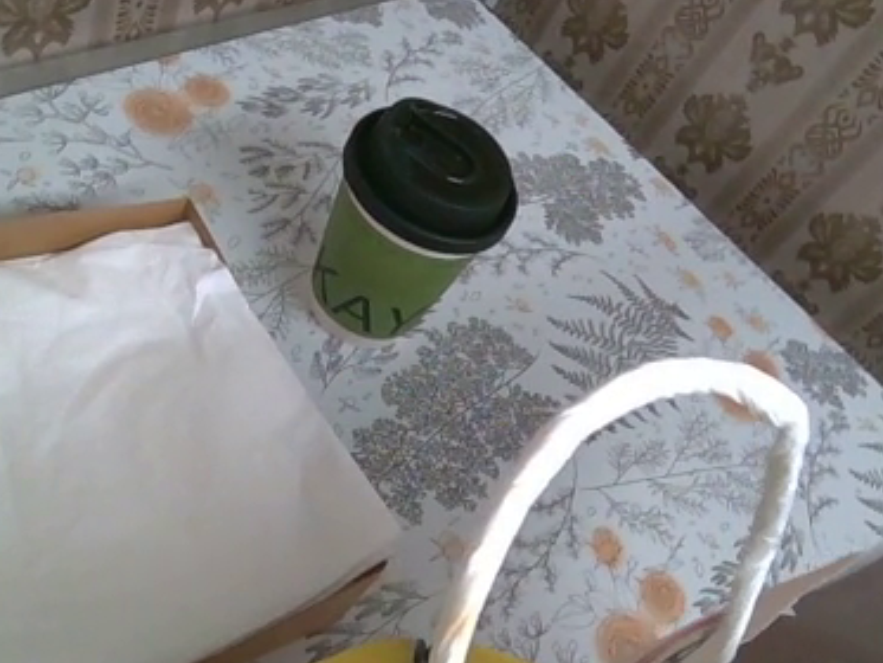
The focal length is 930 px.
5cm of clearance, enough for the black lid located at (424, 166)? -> no
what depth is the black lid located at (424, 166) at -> Estimated at 430mm.
